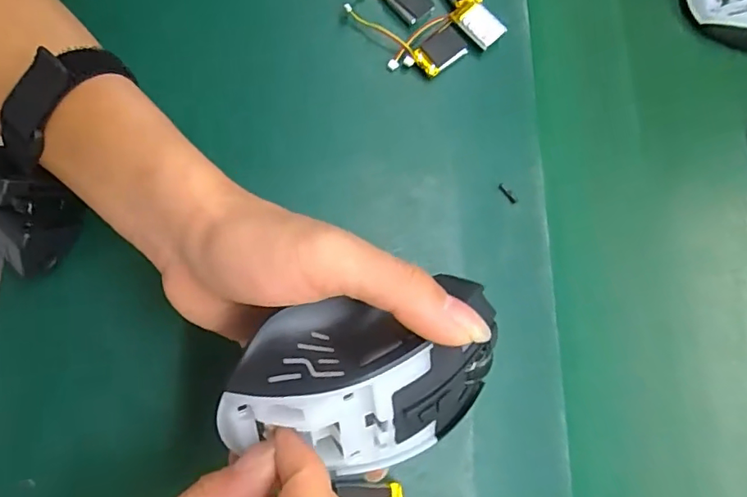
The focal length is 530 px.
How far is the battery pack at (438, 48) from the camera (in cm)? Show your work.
Edge pixels: (417, 67), (462, 35)
Real span ≈ 3.5 cm
Span in the image = √((462 − 417)² + (67 − 35)²) = 55 px
Depth = focal length × real span ÷ span in the image = 530 × 3.5 ÷ 55 = 33.7 cm
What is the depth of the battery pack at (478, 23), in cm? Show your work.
Edge pixels: (464, 10), (496, 43)
Real span ≈ 2.9 cm
Span in the image = √((496 − 464)² + (43 − 10)²) = 46 px
Depth = focal length × real span ÷ span in the image = 530 × 2.9 ÷ 46 = 33.4 cm
